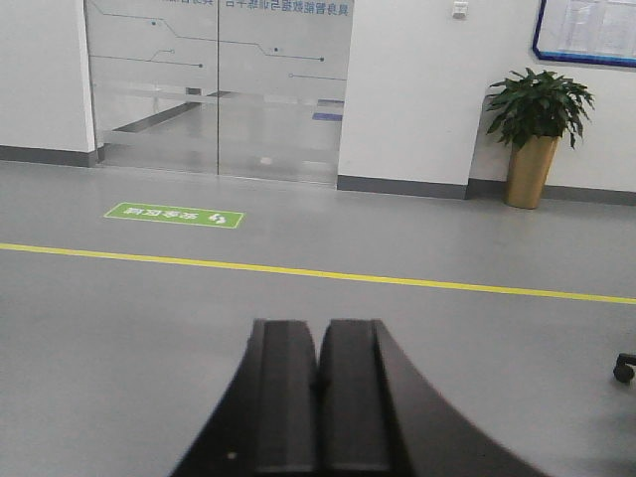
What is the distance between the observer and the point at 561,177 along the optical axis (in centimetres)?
371.7

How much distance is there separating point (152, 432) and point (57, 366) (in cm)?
44.4

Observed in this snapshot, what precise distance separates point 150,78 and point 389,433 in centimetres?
376.1

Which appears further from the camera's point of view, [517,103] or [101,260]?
[517,103]

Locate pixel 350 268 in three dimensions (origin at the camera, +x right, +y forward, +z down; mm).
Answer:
(160, 2322, 224)

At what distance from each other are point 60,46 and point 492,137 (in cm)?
311.3

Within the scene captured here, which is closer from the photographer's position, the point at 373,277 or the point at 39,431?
the point at 39,431

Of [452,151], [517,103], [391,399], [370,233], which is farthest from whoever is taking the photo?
[452,151]

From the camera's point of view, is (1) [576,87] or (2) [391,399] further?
(1) [576,87]

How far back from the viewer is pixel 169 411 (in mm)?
1368

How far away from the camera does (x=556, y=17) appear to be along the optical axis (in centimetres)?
339.4

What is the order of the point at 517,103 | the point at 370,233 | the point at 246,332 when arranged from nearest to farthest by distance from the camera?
the point at 246,332 < the point at 370,233 < the point at 517,103

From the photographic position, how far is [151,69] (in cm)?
347.3

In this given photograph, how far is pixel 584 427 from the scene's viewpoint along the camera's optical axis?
56.33 inches

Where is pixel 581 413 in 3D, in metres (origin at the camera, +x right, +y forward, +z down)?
(0.803, 1.489, 0.583)

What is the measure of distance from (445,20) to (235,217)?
1.899 meters

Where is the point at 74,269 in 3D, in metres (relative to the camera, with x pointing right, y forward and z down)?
(-1.047, 2.121, 0.207)

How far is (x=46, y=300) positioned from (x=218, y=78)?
209.0 centimetres

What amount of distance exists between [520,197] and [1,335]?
10.349 feet

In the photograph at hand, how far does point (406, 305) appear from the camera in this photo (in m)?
2.035

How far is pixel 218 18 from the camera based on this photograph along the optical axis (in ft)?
10.951

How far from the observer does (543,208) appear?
3507mm

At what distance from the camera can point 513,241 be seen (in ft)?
9.279
